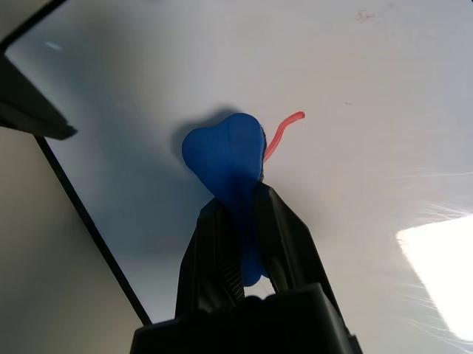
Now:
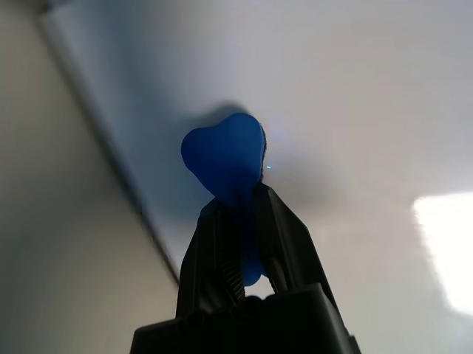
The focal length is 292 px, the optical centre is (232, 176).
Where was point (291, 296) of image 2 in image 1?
on the gripper
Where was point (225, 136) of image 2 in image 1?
moved
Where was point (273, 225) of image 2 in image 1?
on the gripper
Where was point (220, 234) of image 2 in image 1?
on the gripper
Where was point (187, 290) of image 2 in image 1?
on the gripper
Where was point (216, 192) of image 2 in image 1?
on the gripper
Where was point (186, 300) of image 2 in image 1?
on the gripper
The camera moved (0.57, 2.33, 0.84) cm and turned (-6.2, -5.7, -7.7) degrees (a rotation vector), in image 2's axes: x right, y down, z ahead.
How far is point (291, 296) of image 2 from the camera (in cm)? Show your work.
In image 1: it moves with the camera, so can't triangulate
Depth ≈ 6.6 cm
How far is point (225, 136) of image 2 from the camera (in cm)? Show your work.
In image 1: it moved, so can't triangulate
Depth ≈ 12.7 cm
